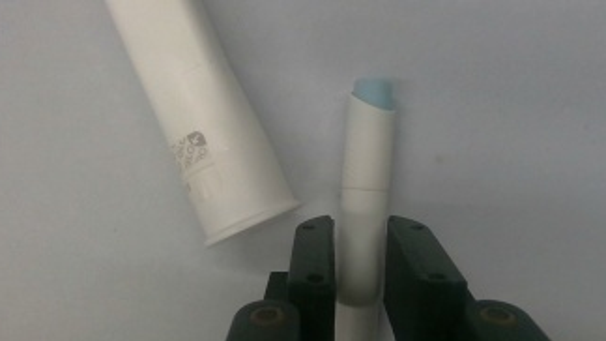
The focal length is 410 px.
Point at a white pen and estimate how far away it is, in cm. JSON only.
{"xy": [369, 148], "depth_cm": 9.6}
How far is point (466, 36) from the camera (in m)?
0.111
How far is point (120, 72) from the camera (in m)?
0.116
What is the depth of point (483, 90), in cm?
11.2
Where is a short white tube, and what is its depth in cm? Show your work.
Location: (201, 120)
Edge pixels: (159, 122), (240, 88)
Span in the image = sqrt((240 - 159)**2 + (122 - 88)**2) = 88 px
Real span ~ 2.1 cm
Distance from the camera = focal length * real span / span in the image = 410 * 2.1 / 88 = 9.8 cm
